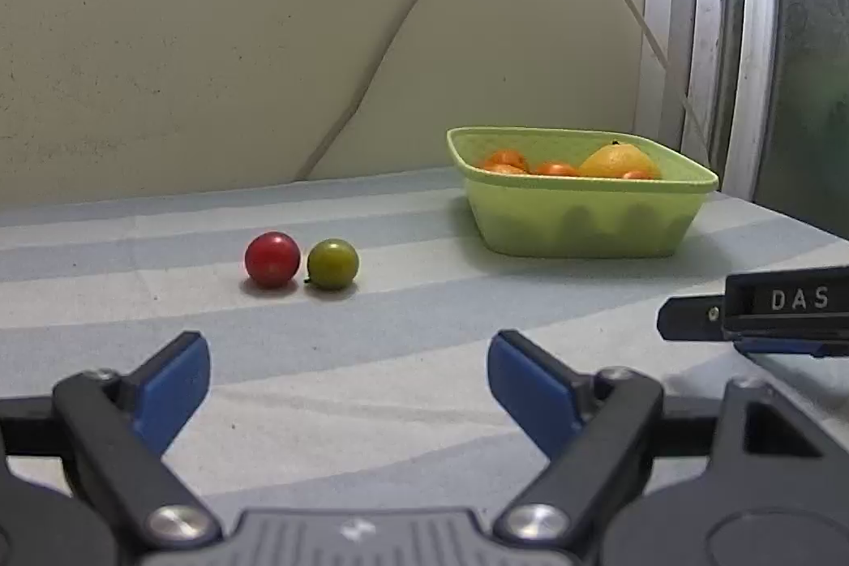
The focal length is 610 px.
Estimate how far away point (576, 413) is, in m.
0.096
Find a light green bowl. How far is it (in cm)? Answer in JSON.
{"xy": [525, 213], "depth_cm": 34.5}
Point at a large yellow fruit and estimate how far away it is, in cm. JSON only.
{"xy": [610, 162], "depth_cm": 37.5}
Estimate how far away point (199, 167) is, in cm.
52.6
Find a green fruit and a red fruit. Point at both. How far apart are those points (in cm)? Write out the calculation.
Green fruit: pixel (331, 265), depth ≈ 31.0 cm
Red fruit: pixel (272, 258), depth ≈ 31.0 cm
Gap in the image plane ≈ 3.1 cm
Depth gap = 31.0 − 31.0 = 0.0 cm
Straight-line distance = √(gap in the image plane² + depth gap²) = √(3.1² + 0.0²) = 3.1 cm
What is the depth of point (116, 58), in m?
0.470
